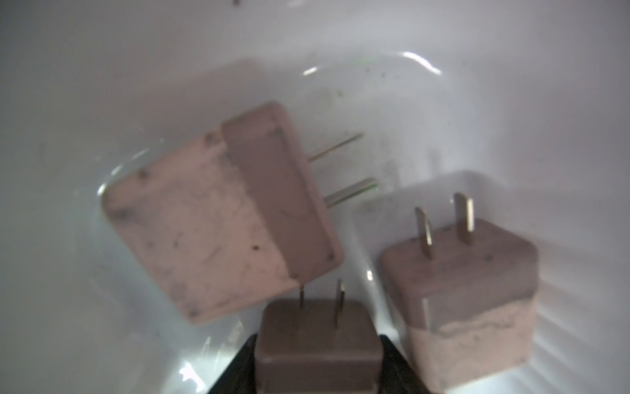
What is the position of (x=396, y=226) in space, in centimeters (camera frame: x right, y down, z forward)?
(3.0, 0.6, 8.2)

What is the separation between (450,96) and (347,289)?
2.81 inches

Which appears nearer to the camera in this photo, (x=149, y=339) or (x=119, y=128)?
(x=119, y=128)

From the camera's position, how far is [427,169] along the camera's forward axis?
7.5 cm

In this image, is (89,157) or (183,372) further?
(183,372)

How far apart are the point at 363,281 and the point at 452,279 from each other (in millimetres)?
32

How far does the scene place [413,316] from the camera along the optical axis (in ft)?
0.223

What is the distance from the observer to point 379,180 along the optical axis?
2.95 inches

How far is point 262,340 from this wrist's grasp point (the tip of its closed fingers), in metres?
0.031

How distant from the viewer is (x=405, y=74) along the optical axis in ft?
0.209

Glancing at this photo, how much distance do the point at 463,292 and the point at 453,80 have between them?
5.8 cm

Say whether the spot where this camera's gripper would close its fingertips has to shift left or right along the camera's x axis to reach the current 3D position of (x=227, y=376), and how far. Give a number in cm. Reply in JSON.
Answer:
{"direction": "left", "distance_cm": 2.7}

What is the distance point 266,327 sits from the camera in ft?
0.248

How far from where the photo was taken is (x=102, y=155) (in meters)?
0.062

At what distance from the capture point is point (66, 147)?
60 mm

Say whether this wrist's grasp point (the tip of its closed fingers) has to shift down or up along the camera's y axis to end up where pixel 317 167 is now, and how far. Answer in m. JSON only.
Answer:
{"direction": "up", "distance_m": 0.063}

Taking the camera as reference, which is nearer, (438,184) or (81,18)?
(81,18)

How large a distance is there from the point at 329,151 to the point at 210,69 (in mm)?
38

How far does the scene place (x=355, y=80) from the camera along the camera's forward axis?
6.3cm

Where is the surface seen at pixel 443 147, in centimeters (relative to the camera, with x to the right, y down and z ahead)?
(4.2, -1.9, 7.2)

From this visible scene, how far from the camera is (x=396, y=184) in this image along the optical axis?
0.076 metres

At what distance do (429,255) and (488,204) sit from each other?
29 mm

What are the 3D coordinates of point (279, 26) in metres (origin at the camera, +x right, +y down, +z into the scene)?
(-0.009, -0.043, 0.056)

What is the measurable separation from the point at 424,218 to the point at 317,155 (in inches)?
1.72

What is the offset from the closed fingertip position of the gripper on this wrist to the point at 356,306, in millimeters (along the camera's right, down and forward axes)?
(16, -15, -9)
